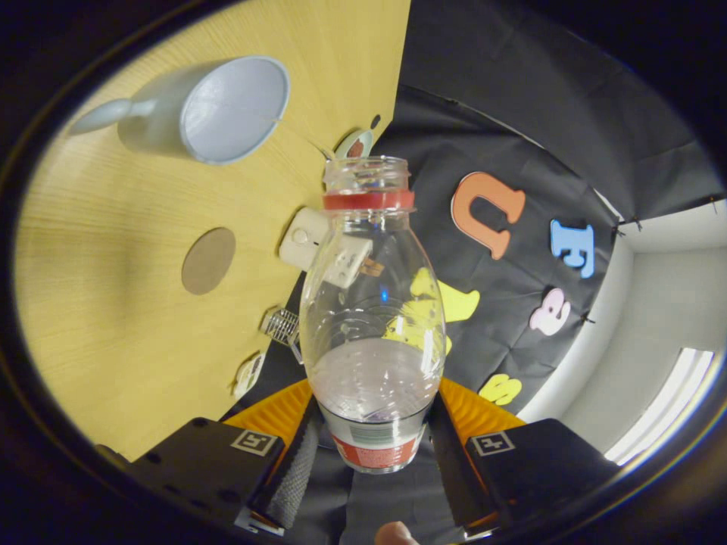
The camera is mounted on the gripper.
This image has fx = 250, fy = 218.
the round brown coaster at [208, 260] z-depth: 32.6 cm
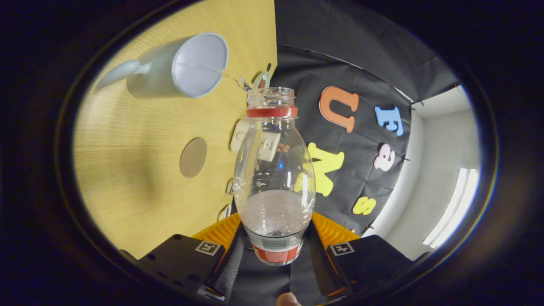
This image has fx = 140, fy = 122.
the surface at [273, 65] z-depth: 63.9 cm
